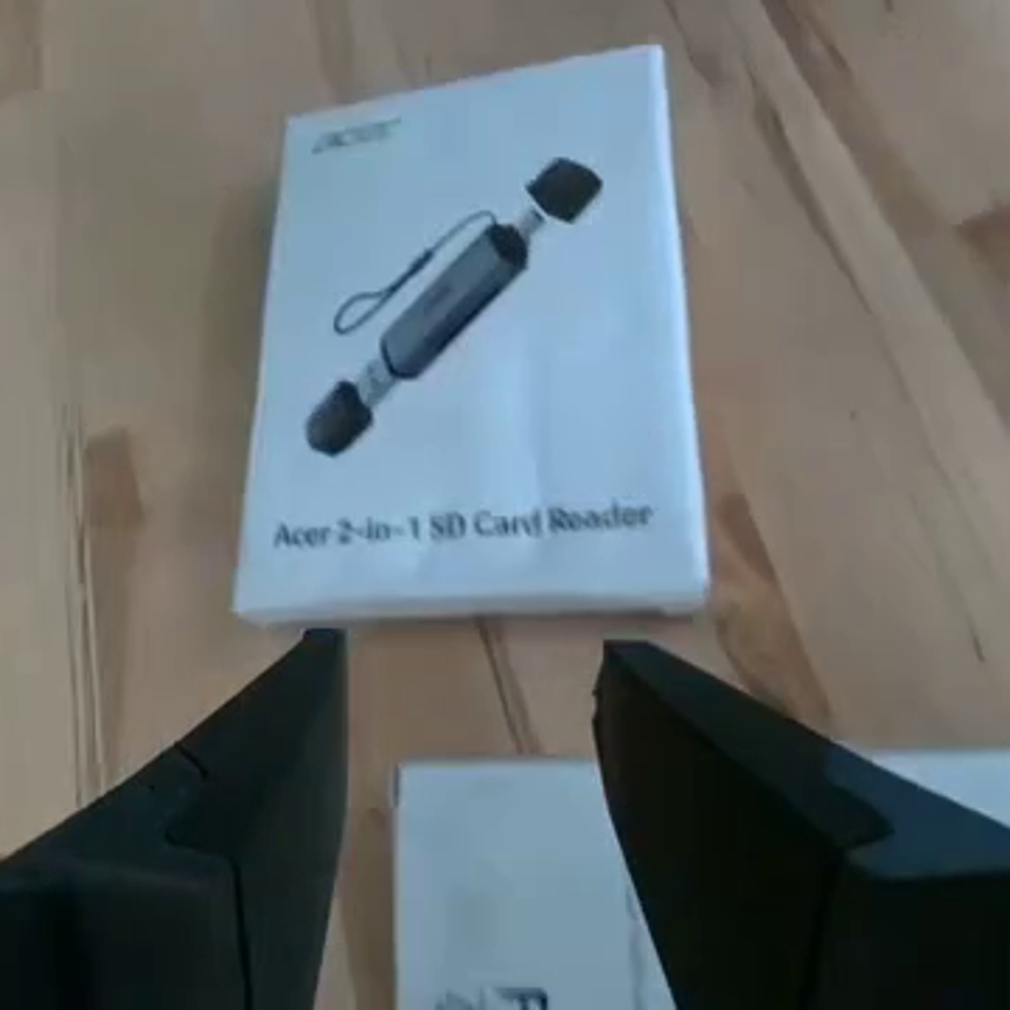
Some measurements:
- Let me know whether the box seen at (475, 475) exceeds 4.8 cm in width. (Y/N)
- Y
